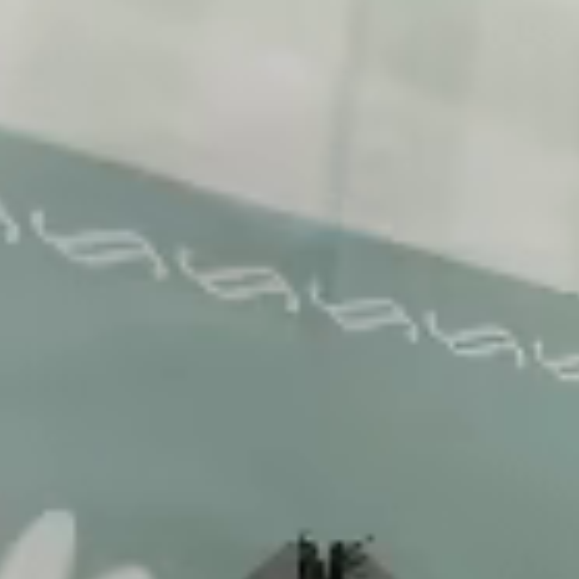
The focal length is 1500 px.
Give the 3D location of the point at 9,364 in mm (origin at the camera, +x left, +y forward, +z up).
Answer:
(58, 313, -16)

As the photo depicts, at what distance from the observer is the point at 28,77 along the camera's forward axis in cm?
32.2

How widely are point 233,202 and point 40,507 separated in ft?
0.274

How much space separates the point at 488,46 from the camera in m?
0.391

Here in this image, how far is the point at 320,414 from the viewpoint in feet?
1.155

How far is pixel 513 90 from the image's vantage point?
0.394 meters

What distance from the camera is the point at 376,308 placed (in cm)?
36.5

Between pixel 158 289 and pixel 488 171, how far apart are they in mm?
102

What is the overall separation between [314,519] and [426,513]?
1.30 inches

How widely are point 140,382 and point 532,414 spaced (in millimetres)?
113

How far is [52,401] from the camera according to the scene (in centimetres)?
31.7

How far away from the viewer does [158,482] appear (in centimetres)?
32.8

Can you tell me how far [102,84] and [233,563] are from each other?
0.110 m

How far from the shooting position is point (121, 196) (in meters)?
0.331

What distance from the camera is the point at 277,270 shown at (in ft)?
1.149

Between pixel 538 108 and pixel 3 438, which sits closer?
pixel 3 438

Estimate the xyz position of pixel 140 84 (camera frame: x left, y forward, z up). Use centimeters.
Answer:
(3.3, 33.6, 4.5)

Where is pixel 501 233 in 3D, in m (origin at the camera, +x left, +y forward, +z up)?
(-0.055, 0.388, 0.015)

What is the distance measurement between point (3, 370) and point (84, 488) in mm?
31
